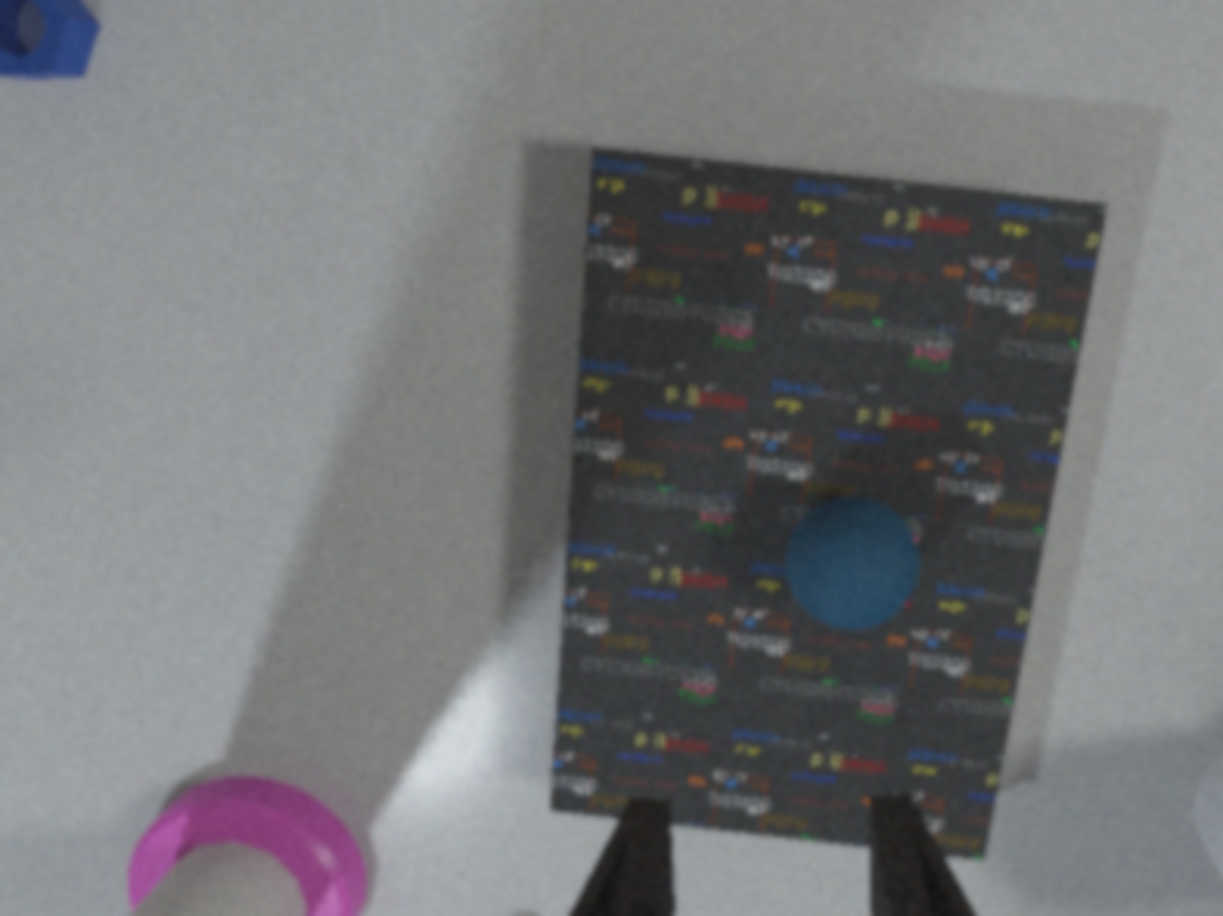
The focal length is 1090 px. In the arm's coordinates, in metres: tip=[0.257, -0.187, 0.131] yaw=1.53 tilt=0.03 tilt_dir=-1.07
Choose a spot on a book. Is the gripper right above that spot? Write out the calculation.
Book: at (783, 408)
Spot straight below the gripper: (783, 450)
Error right in the image ≈ 0.000 m
Error up in the image ≈ 0.014 m
Image right, in the arm's axes = (cos(yaw), sin(yaw)) = (cos(1.53), sin(1.53)) = (0.041, 0.999)
Image up, in the arm's axes = (-sin(yaw), cos(yaw)) = (-0.999, 0.041)
Move = error right × image right + error up × image up = 0.000 × (0.041, 0.999) + 0.014 × (-0.999, 0.041) = (-0.014, 0.001) m
Target = tip + move = (0.257, -0.187) + (-0.014, 0.001) = (0.243, -0.186) m
Distance to move = √((-0.014)² + 0.001²) = 0.014 m
Lined up (within 0.02 m)? 0.014 < 0.02, so yes
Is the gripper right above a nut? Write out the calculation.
Nut: at (1, 35)
Spot straight below the gripper: (783, 450)
Error right in the image ≈ -0.253 m
Error up in the image ≈ 0.139 m
Image right, in the arm's axes = (cos(yaw), sin(yaw)) = (cos(1.53), sin(1.53)) = (0.041, 0.999)
Image up, in the arm's axes = (-sin(yaw), cos(yaw)) = (-0.999, 0.041)
Move = error right × image right + error up × image up = -0.253 × (0.041, 0.999) + 0.139 × (-0.999, 0.041) = (-0.149, -0.247) m
Target = tip + move = (0.257, -0.187) + (-0.149, -0.247) = (0.108, -0.434) m
Distance to move = √((-0.149)² + (-0.247)²) = 0.288 m
Lined up (within 0.02 m)? 0.288 ≥ 0.02, so no
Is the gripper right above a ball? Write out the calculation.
Ball: at (852, 563)
Spot straight below the gripper: (783, 450)
Error right in the image ≈ 0.021 m
Error up in the image ≈ -0.025 m
Image right, in the arm's axes = (cos(yaw), sin(yaw)) = (cos(1.53), sin(1.53)) = (0.041, 0.999)
Image up, in the arm's axes = (-sin(yaw), cos(yaw)) = (-0.999, 0.041)
Move = error right × image right + error up × image up = 0.021 × (0.041, 0.999) + (-0.025) × (-0.999, 0.041) = (0.026, 0.020) m
Target = tip + move = (0.257, -0.187) + (0.026, 0.020) = (0.283, -0.167) m
Distance to move = √(0.026² + 0.020²) = 0.033 m
Lined up (within 0.02 m)? 0.033 ≥ 0.02, so no
